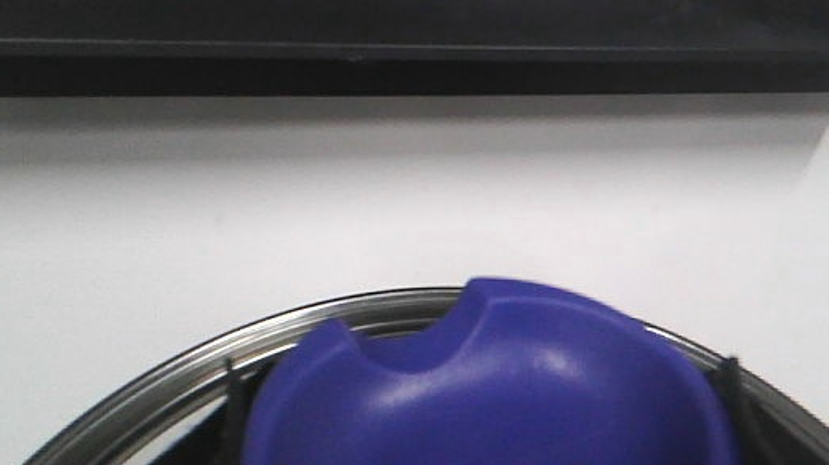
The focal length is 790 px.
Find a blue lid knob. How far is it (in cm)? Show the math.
Pixel: (522, 454)
Opposite edges: (245, 446), (735, 446)
Apparent size = 735 - 245 = 490 px
Real size: about 5.6 cm
Distance from the camera = focal length * real size / apparent size = 790 * 5.6 / 490 = 9.0 cm
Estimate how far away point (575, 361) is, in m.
0.10
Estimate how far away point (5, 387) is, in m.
0.39
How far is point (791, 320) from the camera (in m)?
0.52
